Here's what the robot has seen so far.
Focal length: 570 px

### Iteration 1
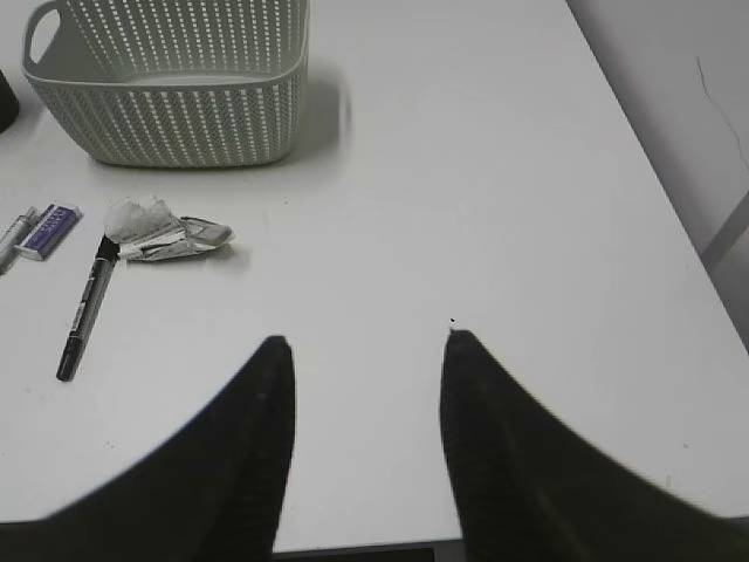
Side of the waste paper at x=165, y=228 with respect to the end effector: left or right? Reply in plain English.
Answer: To center on the waste paper at x=165, y=228, the arm must translate left.
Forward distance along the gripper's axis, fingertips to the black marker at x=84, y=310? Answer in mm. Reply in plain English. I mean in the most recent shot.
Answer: The fingertips would draw even with the black marker at x=84, y=310 after a forward move of 234 mm.

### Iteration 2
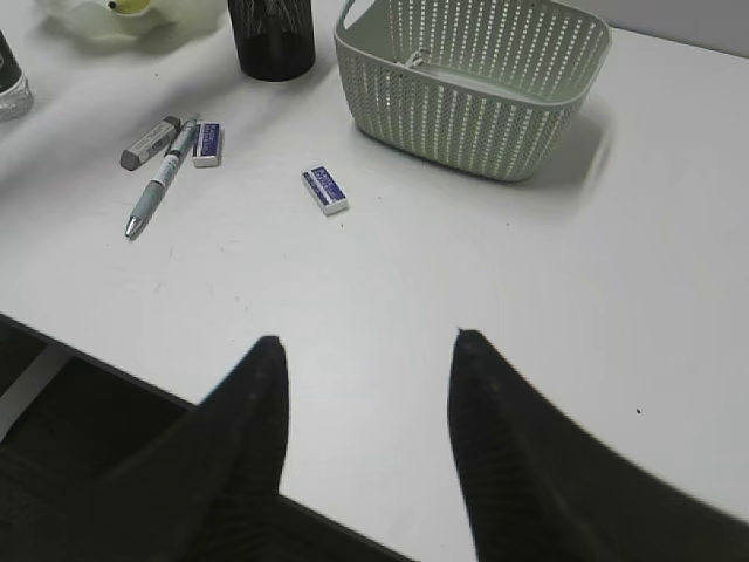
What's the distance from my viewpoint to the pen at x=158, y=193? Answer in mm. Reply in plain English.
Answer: The camera is separated from the pen at x=158, y=193 by 452 mm.
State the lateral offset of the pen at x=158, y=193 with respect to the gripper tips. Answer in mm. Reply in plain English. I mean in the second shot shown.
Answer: Measured left/right from the fingertips, the pen at x=158, y=193 sits 161 mm to the left.

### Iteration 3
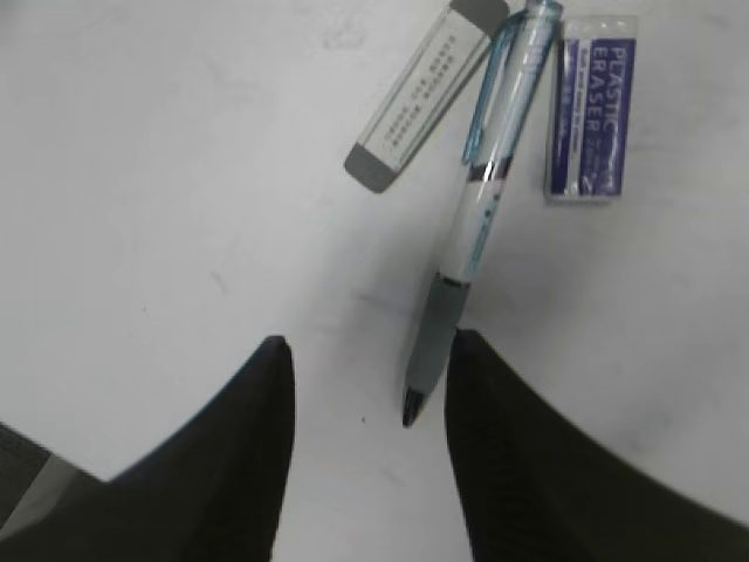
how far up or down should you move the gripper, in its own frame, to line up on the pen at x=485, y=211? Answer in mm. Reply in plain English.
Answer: On the wrist cam picture, the pen at x=485, y=211 is away from where the fingers aim, vertically, by 14 mm up.
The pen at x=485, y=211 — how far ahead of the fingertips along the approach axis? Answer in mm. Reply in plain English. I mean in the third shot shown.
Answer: The forward distance from the fingertips along the gripper's axis to the pen at x=485, y=211 is 66 mm.

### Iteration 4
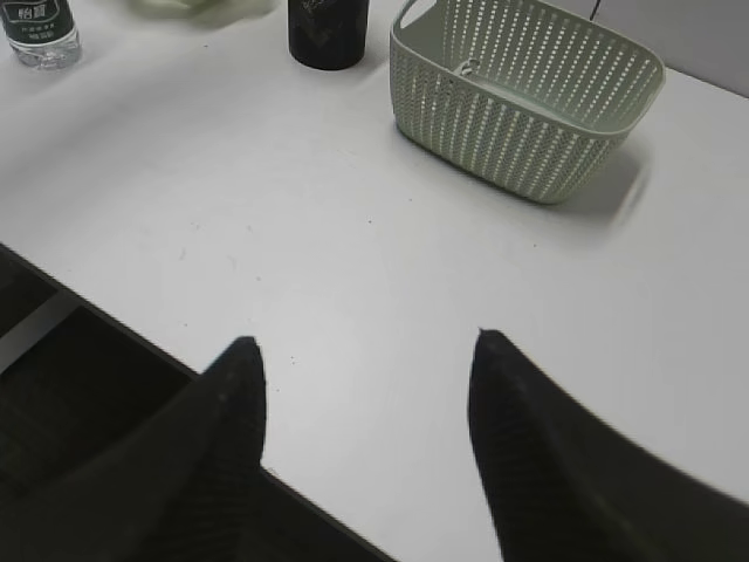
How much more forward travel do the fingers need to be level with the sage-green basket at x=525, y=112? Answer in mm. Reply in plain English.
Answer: The forward distance from the fingertips along the gripper's axis to the sage-green basket at x=525, y=112 is 305 mm.
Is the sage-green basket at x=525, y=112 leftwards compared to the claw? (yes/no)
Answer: no
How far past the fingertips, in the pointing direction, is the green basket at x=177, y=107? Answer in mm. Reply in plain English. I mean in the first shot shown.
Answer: Looking down the gripper's axis, the fingertips are behind the green basket at x=177, y=107 by 315 mm.
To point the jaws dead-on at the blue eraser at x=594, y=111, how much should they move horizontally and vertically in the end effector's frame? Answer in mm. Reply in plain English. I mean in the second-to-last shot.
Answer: Aiming the tool tip at the blue eraser at x=594, y=111 without moving forward requires 63 mm to the right and 44 mm up.
